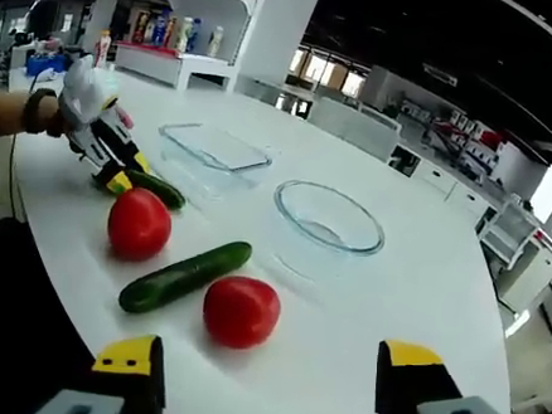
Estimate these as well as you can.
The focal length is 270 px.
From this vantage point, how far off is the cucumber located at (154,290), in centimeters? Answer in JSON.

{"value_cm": 20.9}

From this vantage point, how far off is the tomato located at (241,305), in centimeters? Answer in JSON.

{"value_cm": 20.1}

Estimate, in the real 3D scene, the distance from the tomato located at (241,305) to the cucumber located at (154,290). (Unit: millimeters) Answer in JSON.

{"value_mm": 79}

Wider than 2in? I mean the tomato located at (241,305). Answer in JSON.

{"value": true}

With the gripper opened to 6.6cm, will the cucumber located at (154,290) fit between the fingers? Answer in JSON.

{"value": true}

